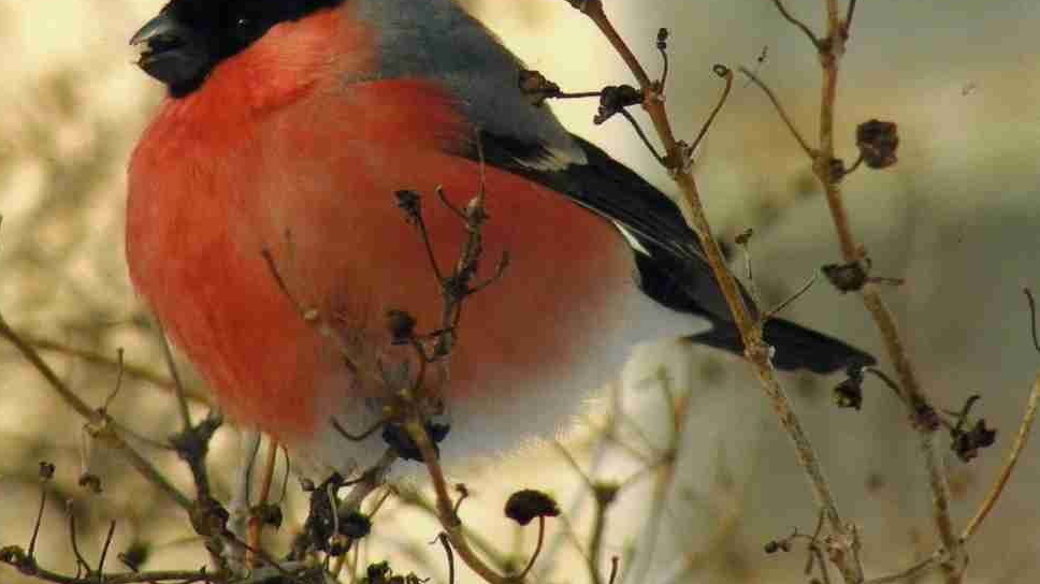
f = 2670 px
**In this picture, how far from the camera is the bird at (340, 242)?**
43.7 cm

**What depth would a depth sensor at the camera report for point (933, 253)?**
56.8 cm

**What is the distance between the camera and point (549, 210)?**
47.3 cm

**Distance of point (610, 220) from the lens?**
50.0 cm

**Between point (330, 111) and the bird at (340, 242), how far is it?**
3.1 cm

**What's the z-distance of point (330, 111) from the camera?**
45.8 cm

